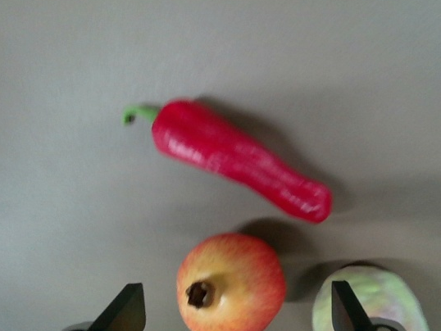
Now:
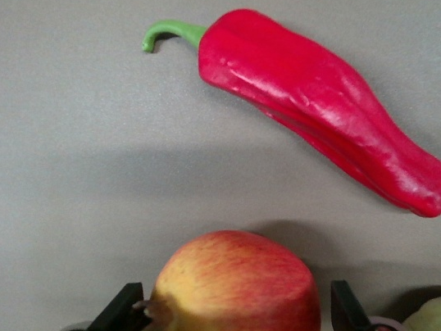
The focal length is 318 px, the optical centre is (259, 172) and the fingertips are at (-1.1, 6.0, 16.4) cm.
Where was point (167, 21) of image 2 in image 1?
[133, 106]
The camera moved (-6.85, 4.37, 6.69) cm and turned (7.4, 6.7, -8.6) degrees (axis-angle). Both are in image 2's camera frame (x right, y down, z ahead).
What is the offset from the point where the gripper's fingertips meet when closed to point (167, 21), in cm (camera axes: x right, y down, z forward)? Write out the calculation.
In image 1: (133, 106)
Lens distortion: small
With the camera's turn undone = (133, 106) rotated by (-7.4, -6.7, 8.6) degrees = (100, 124)
Disparity in y = 124 - 21 = 103 px
Pixels from centre = 124 - 172 = -48 px
Depth = (focal length * move down - pixels from centre * move ahead) / disparity = (318 * 4.37 - (-48) * 6.69) / 103 = (1389.66 - (-321.12)) / 103 = 1710.78 / 103 = 16.6 cm
Right of the camera = (x - centre x) * depth / focal length = (167 - 259) * 16.6 / 318 = -4.8 cm
Down from the camera = (y - centre y) * depth / focal length = (21 - 172) * 16.6 / 318 = -7.9 cm
Offset = (right, down, depth) - fingertips = (-4.8, -7.9, 16.6) - (-1.1, 6.0, 16.4) = (-3.7, -13.9, 0.2) cm
Between the fingers? no
